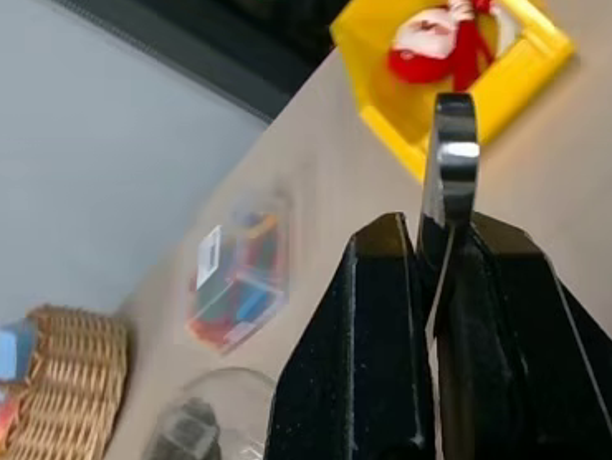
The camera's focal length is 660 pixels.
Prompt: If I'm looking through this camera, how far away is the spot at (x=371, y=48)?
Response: Approx. 48.2 centimetres

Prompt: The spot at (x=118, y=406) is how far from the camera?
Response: Approx. 70.3 centimetres

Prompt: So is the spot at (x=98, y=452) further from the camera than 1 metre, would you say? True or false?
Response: False

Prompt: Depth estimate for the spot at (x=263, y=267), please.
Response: Approx. 53.2 centimetres

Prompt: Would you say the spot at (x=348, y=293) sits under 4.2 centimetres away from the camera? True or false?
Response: False

